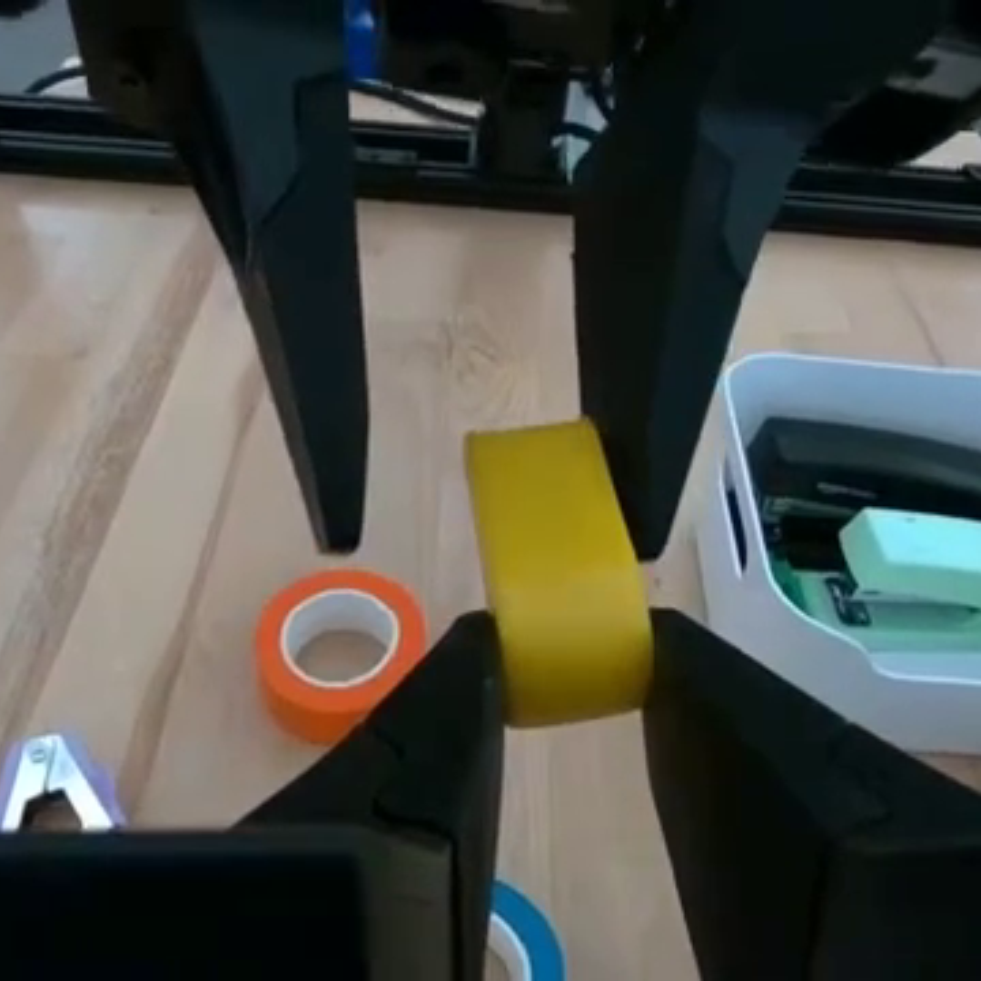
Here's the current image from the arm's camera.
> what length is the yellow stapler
0.036 metres
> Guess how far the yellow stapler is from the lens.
0.100 metres
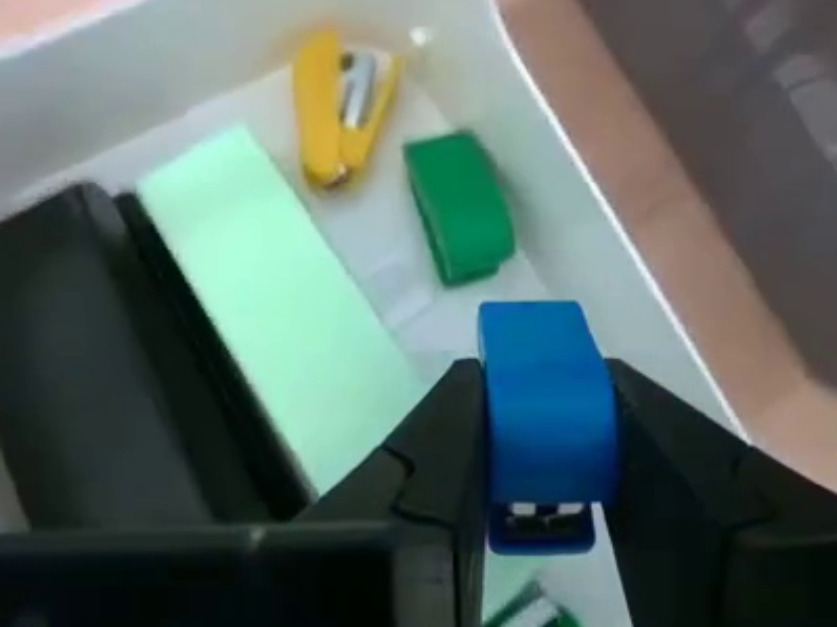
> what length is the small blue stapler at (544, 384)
0.036 metres
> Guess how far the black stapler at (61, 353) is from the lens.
0.119 metres
